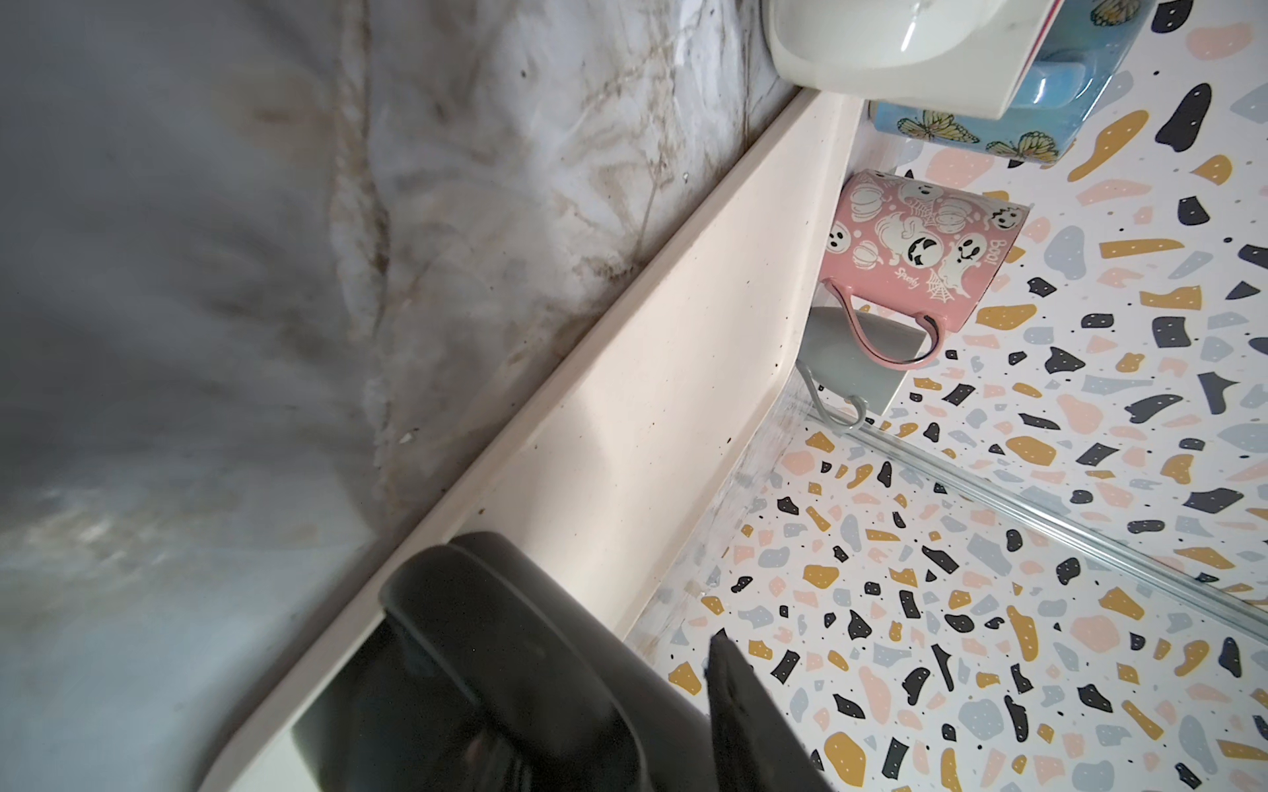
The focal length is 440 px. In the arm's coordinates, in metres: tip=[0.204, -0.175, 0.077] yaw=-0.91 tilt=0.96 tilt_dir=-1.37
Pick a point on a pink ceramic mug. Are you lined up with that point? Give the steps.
Pink ceramic mug: at (922, 240)
Spot straight below the gripper: (448, 514)
Gap right in the image ≈ 0.343 m
Gap up in the image ≈ -0.051 m, after correcting for the viewing angle (in raw pixels, the point is above the landing spot)
Image right, in the arm's axes = (cos(yaw), sin(yaw)) = (cos(-0.91), sin(-0.91)) = (0.614, -0.790)
Image up, in the arm's axes = (-sin(yaw), cos(yaw)) = (0.790, 0.614)
Move = gap right × image right + gap up × image up = 0.343 × (0.614, -0.790) + (-0.051) × (0.790, 0.614) = (0.170, -0.302) m
Target = tip + move = (0.204, -0.175) + (0.170, -0.302) = (0.374, -0.477) m
Distance to move = √(0.170² + (-0.302)²) = 0.347 m
Lined up (within 0.02 m)? 0.347 ≥ 0.02, so no
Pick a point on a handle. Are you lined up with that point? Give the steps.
Handle: at (935, 325)
Spot straight below the gripper: (448, 514)
Gap right in the image ≈ 0.335 m
Gap up in the image ≈ -0.100 m, after correcting for the viewing angle (in raw pixels, the point is above the landing spot)
Image right, in the arm's axes = (cos(yaw), sin(yaw)) = (cos(-0.91), sin(-0.91)) = (0.614, -0.790)
Image up, in the arm's axes = (-sin(yaw), cos(yaw)) = (0.790, 0.614)
Move = gap right × image right + gap up × image up = 0.335 × (0.614, -0.790) + (-0.100) × (0.790, 0.614) = (0.127, -0.326) m
Target = tip + move = (0.204, -0.175) + (0.127, -0.326) = (0.331, -0.501) m
Distance to move = √(0.127² + (-0.326)²) = 0.350 m
Lined up (within 0.02 m)? 0.350 ≥ 0.02, so no
